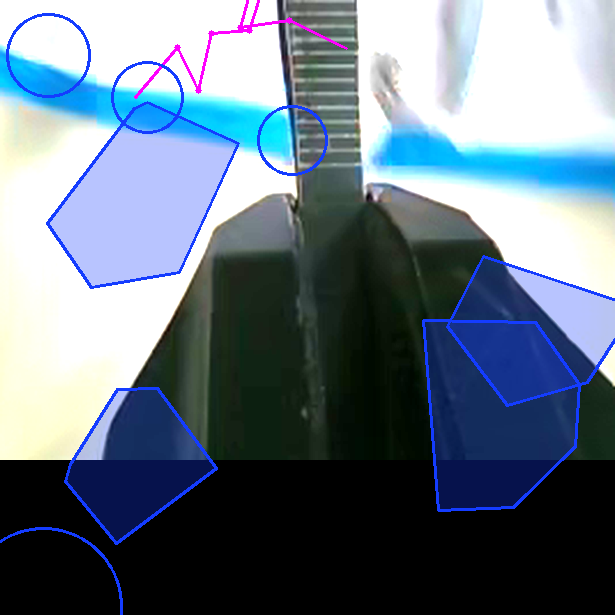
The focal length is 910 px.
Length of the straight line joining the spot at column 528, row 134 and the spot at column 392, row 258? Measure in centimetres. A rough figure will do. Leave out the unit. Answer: 11
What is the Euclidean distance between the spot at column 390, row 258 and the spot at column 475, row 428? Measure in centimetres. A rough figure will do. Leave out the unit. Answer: 2
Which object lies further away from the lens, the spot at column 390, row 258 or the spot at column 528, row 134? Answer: spot at column 528, row 134
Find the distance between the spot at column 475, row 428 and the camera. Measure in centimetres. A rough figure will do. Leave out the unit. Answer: 6
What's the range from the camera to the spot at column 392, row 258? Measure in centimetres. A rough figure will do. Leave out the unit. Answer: 8
